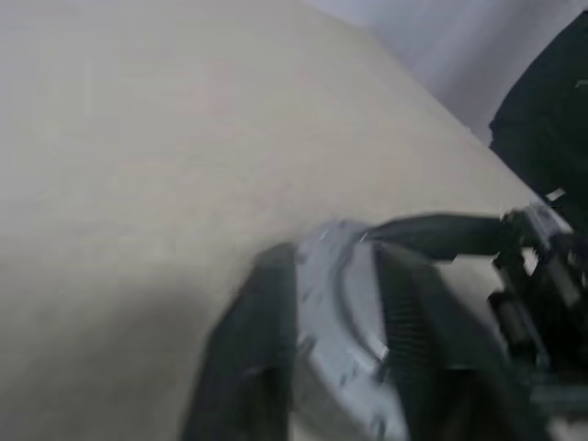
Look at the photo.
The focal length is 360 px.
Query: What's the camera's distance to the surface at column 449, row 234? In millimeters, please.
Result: 185 mm
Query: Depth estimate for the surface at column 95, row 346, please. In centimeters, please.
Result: 11.7 cm
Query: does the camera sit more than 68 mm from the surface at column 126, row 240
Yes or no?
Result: yes
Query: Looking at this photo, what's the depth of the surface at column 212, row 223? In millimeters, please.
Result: 178 mm
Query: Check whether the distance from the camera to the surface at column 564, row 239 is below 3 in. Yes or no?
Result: no
